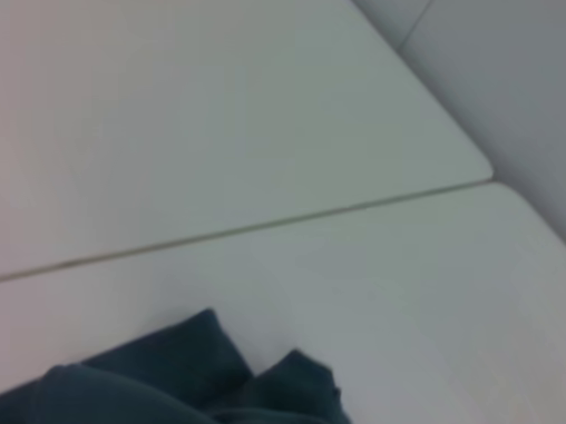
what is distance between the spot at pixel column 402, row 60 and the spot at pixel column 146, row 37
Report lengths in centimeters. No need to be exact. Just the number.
33

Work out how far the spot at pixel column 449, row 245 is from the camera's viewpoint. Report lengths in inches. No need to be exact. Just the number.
22

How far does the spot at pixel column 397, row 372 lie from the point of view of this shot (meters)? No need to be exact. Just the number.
0.44

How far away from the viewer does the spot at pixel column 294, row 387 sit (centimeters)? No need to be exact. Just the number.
37

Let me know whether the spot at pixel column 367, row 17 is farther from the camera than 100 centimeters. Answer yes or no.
No

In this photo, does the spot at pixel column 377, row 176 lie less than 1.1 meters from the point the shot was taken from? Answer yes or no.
Yes

